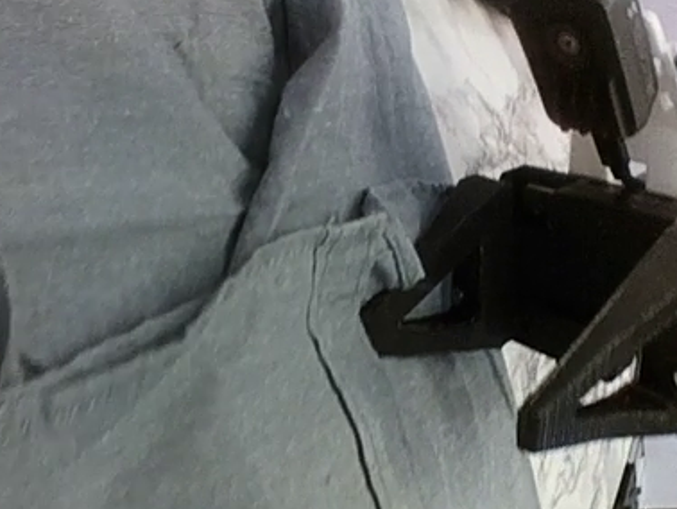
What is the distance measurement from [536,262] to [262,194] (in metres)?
0.112

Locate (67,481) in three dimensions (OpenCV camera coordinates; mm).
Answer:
(-49, 41, 97)

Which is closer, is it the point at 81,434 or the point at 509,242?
the point at 81,434

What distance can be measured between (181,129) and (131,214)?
0.091 feet

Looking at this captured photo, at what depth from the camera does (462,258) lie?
8.52 inches

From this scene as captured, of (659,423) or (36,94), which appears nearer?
(36,94)

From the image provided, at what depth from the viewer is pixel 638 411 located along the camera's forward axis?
0.516 feet

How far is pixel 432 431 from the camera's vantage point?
20.5 cm

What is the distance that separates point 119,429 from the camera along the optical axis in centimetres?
10.8

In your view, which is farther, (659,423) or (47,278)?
(659,423)

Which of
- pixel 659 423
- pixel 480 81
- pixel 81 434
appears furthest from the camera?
pixel 480 81

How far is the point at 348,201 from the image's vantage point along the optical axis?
0.606 feet

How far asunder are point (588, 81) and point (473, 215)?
2.39 inches

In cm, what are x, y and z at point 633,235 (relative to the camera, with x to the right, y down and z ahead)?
(9.2, -0.7, 17.5)

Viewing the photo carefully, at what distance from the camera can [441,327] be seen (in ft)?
0.679

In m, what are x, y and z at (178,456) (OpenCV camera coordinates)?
(-0.034, 0.042, 0.119)

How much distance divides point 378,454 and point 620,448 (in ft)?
1.529

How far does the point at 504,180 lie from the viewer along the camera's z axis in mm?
221

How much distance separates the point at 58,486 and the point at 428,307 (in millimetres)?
142

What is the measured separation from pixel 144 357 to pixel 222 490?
3.6 cm

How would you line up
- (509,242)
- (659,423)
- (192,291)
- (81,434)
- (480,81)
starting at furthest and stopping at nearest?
(480,81)
(509,242)
(659,423)
(192,291)
(81,434)

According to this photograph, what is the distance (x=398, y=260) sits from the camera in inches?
7.50

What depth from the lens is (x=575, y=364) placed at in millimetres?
141
